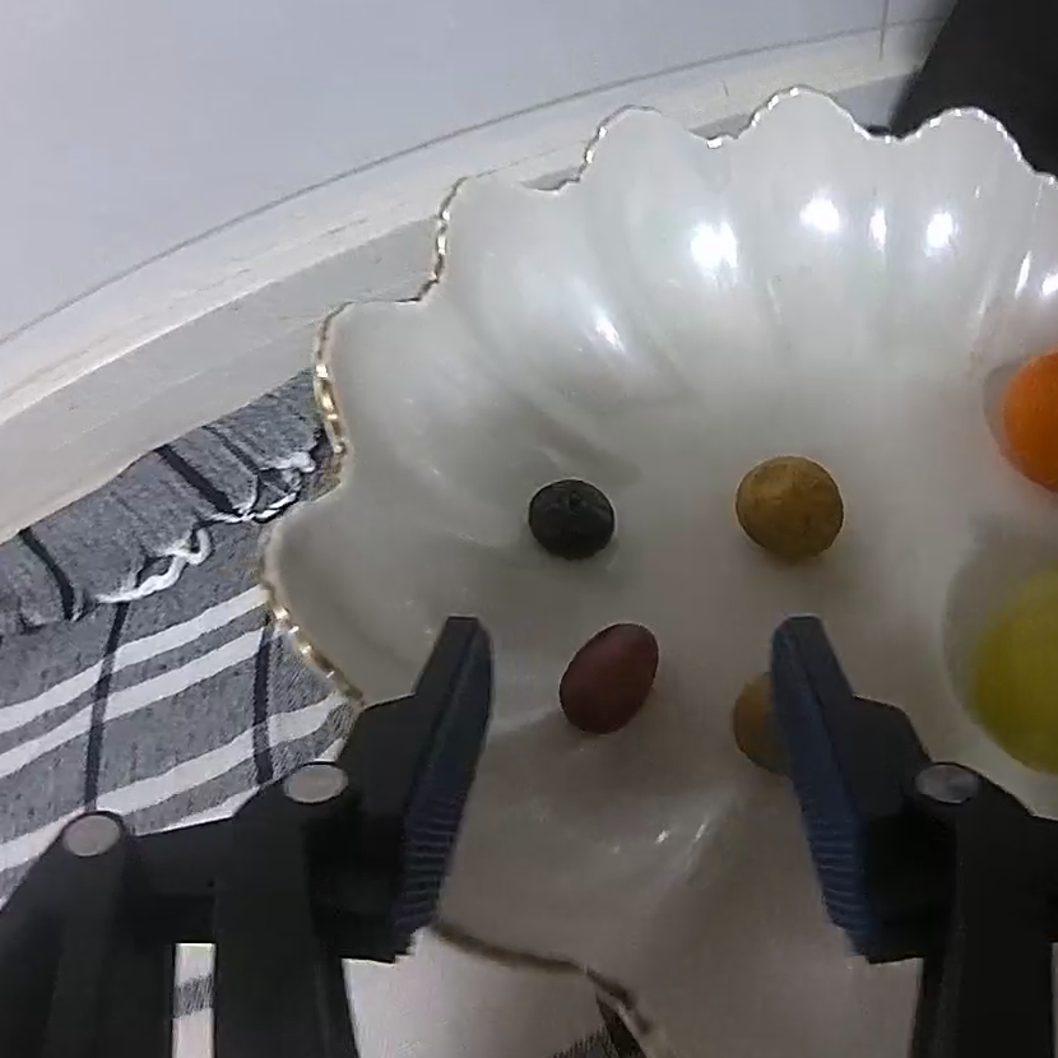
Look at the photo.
- When the dark blueberry at (571, 518) is pulled away from the mottled yellow-brown ball at (790, 509), which side of the dark blueberry at (571, 518) goes last, left or right?
- right
- Which way in the image should the mottled yellow-brown ball at (790, 509) be dragged so it ends up nearer the dark blueberry at (571, 518), left or right?
- left
- Would the test x > width / 2 evaluate to true for the scalloped white dish at (769, 235)?
- yes
